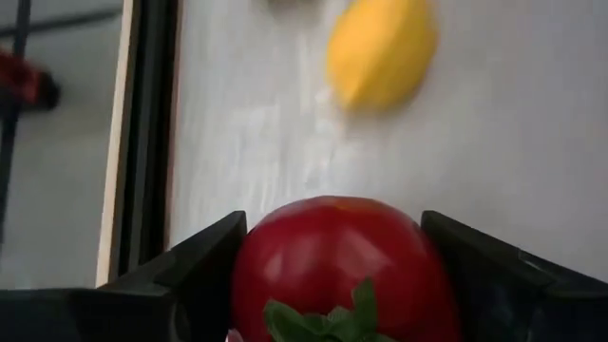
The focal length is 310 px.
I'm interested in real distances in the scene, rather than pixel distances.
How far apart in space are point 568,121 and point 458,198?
0.068 metres

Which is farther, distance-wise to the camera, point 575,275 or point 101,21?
point 101,21

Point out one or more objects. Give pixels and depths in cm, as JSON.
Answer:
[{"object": "red tomato", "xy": [332, 266], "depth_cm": 6.9}]

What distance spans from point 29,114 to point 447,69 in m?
1.697

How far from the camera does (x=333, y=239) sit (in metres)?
0.072

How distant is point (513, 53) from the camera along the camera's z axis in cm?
16.6

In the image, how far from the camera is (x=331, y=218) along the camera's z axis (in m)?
0.076

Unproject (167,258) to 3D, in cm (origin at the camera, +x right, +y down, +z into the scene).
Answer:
(-3.2, 2.0, 7.1)

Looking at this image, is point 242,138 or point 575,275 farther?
point 242,138

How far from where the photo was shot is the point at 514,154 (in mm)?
158

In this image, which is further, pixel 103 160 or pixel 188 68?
pixel 103 160

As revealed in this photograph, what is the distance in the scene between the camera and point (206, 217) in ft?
0.599

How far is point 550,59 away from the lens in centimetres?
16.2

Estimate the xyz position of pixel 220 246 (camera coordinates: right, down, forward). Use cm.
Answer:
(-2.3, 1.9, 8.1)

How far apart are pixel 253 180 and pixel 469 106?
12.7 centimetres

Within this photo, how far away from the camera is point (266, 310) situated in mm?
67

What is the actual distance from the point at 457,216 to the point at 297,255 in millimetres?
118

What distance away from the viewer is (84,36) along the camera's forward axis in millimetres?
1307
